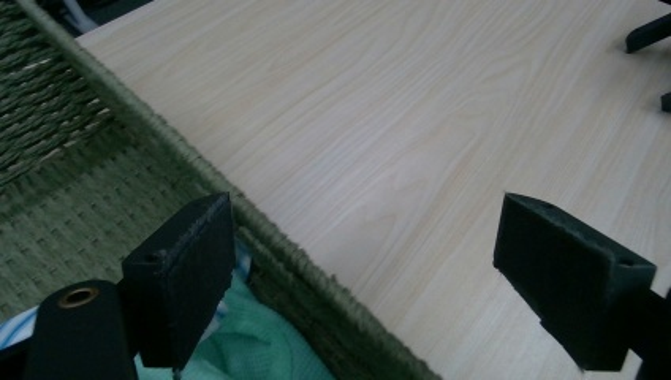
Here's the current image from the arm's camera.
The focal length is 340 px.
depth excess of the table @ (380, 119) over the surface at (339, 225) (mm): 52
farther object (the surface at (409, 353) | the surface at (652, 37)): surface at (652, 37)
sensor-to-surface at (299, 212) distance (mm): 258
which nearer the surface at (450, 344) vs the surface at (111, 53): surface at (450, 344)
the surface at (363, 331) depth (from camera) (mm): 108
